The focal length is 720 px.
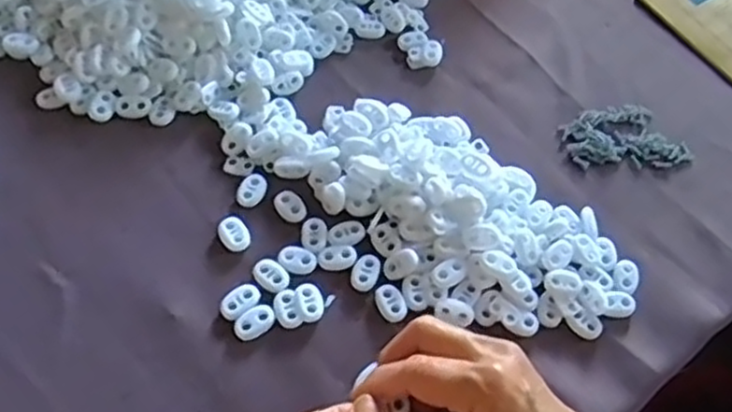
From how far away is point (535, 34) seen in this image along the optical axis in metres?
0.54

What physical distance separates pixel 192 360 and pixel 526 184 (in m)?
0.22

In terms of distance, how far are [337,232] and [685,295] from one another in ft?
0.72

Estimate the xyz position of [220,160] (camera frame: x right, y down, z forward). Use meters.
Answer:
(-0.092, -0.030, 0.475)

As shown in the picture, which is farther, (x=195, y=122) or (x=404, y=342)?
(x=195, y=122)

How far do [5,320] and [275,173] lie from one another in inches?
6.48

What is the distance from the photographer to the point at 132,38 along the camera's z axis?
0.50 metres

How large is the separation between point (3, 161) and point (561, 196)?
349mm

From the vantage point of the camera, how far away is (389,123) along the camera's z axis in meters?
0.48

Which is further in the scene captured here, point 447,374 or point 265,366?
point 265,366

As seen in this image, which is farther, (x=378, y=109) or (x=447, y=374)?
(x=378, y=109)

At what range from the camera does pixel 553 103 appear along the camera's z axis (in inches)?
20.24

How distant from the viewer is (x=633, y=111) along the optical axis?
505 millimetres

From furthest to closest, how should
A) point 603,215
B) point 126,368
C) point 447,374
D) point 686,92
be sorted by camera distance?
point 686,92
point 603,215
point 126,368
point 447,374

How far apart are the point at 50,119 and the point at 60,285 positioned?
12.1 cm

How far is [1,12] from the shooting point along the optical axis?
0.53 meters

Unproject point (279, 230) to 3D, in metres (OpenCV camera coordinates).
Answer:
(-0.051, 0.014, 0.445)

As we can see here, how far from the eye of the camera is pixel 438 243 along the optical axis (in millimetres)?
431

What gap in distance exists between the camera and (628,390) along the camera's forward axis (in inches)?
15.66

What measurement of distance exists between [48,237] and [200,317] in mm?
105

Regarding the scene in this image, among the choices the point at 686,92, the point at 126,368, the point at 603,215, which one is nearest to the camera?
the point at 126,368

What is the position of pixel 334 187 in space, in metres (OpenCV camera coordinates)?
(-0.018, -0.012, 0.442)

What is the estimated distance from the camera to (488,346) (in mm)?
353
